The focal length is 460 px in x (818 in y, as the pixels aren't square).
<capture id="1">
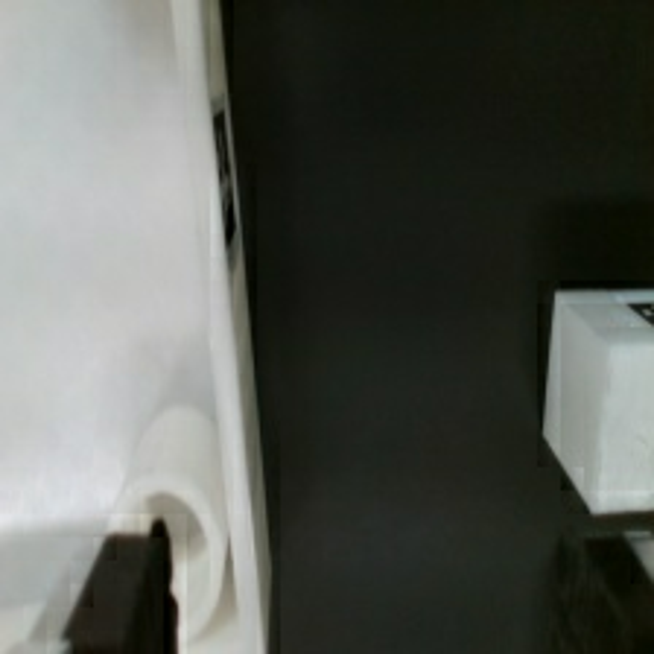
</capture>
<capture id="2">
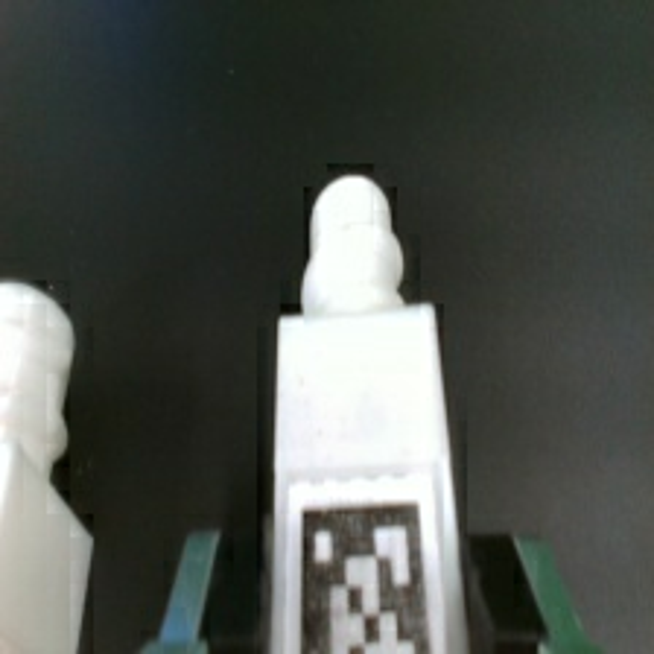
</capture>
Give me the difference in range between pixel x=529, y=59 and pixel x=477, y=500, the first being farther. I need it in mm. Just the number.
47
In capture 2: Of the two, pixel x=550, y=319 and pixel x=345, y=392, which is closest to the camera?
pixel x=345, y=392
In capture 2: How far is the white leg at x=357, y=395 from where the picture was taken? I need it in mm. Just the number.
79
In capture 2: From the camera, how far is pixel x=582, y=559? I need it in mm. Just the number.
103
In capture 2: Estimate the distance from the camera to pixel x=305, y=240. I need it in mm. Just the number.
137
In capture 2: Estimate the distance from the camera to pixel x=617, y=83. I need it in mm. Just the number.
150
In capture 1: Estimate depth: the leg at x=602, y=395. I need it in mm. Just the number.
131
